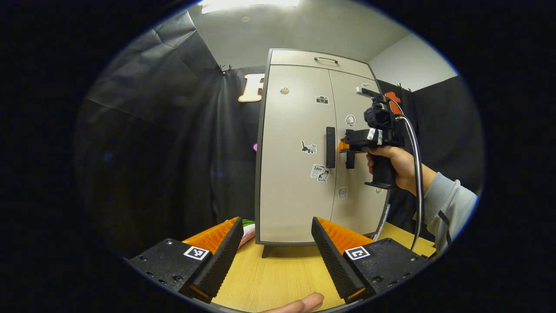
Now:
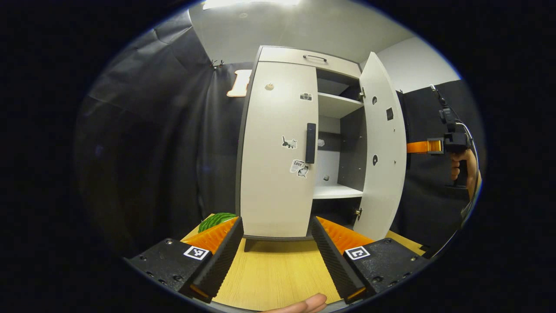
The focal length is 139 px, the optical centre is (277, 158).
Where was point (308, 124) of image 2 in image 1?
[327, 128]
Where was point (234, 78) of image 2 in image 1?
[245, 83]
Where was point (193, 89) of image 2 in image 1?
[204, 94]
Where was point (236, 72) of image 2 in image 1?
[246, 77]
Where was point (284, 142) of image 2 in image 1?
[303, 147]
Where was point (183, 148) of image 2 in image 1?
[196, 154]
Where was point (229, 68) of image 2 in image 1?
[238, 73]
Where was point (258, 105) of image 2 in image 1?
[274, 110]
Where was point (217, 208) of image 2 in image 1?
[232, 214]
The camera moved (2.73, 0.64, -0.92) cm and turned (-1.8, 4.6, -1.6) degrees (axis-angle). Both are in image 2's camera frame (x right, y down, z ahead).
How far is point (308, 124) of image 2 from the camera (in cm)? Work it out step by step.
In image 1: (327, 128)
Lens distortion: too large to triangulate
Depth by eye ≈ 41.7 cm
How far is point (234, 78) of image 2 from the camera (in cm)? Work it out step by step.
In image 1: (245, 83)
Lens distortion: too large to triangulate
Depth by eye ≈ 85.0 cm
